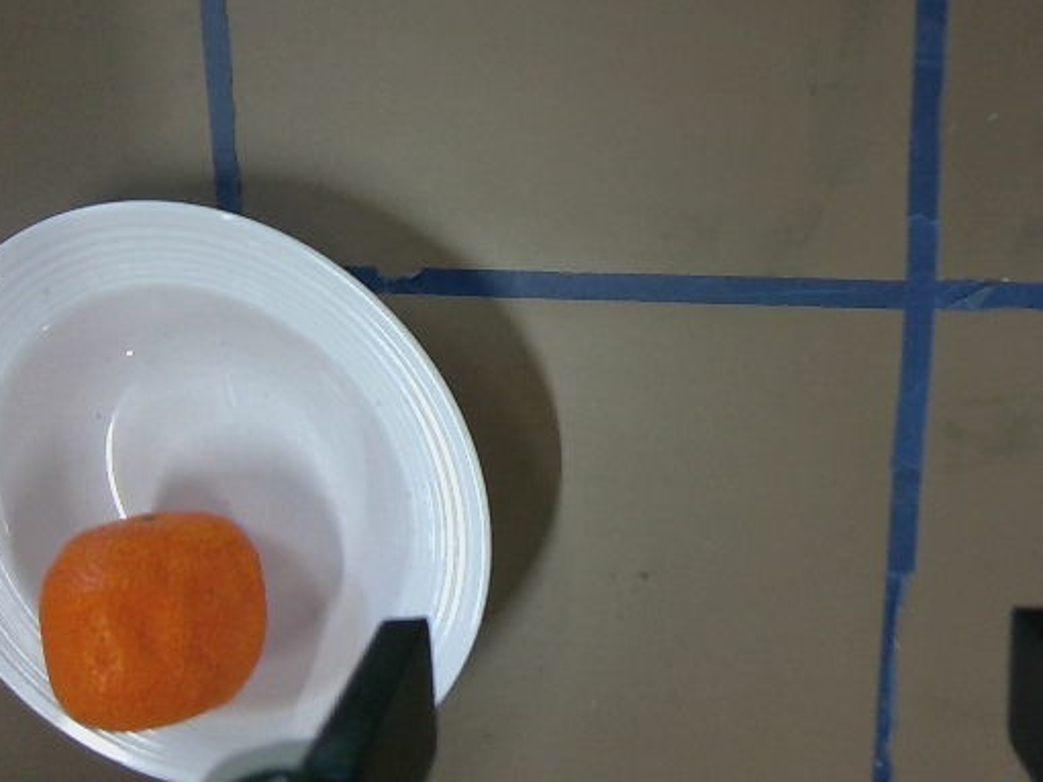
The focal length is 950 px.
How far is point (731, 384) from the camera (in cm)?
33.6
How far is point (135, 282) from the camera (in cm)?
32.6
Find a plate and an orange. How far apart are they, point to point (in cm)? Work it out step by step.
Plate: at (188, 362), depth ≈ 34.7 cm
Orange: at (154, 599), depth ≈ 31.6 cm
Difference across the image ≈ 7.7 cm
Depth difference = 34.7 − 31.6 = 3.1 cm
Total distance = √(difference across the image² + depth difference²) = √(7.7² + 3.1²) = 8.3 cm
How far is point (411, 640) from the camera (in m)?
0.137
